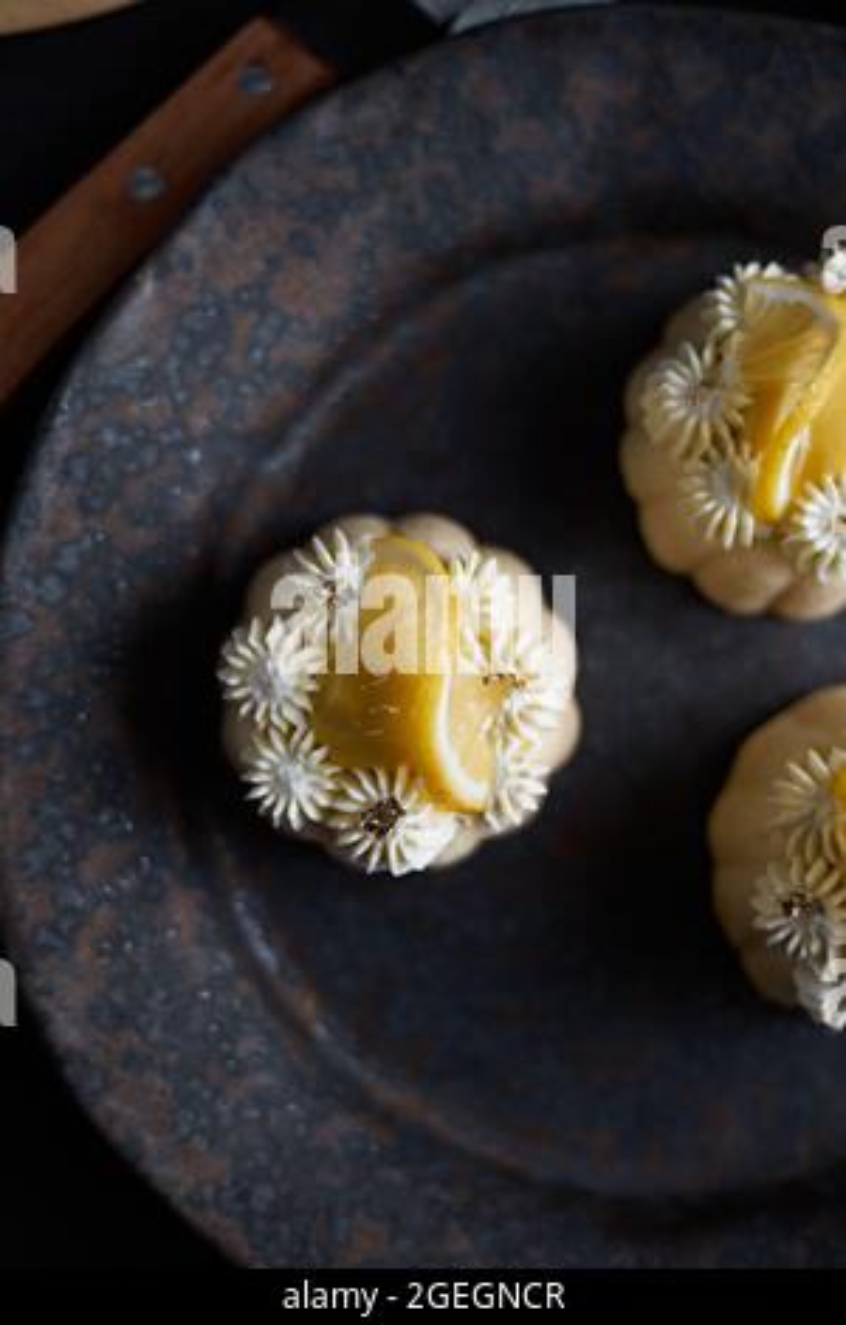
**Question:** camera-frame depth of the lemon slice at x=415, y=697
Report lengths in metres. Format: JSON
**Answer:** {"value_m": 0.525}

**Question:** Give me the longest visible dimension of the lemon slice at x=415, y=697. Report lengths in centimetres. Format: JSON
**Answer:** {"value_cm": 5.3}

